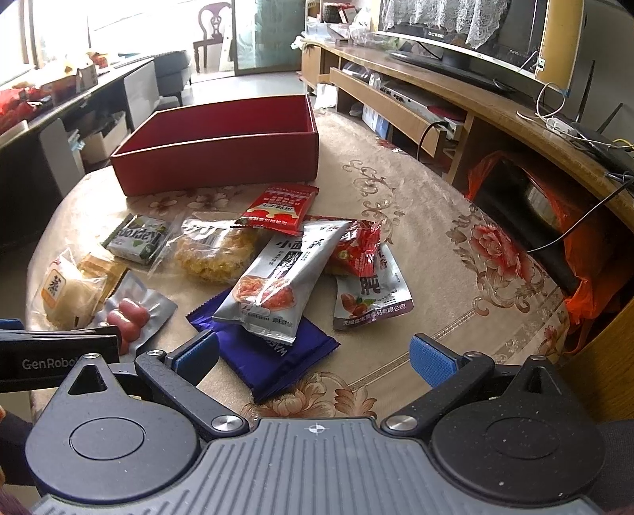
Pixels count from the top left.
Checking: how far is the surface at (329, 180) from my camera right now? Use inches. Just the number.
14.7
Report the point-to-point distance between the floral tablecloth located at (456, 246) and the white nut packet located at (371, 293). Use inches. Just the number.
5.1
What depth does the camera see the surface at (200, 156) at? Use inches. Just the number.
12.8
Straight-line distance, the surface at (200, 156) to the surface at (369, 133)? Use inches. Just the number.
11.9
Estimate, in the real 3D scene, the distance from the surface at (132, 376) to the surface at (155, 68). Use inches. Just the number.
70.6
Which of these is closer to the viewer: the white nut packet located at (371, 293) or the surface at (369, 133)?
white nut packet located at (371, 293)
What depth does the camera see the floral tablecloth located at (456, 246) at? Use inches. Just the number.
11.9
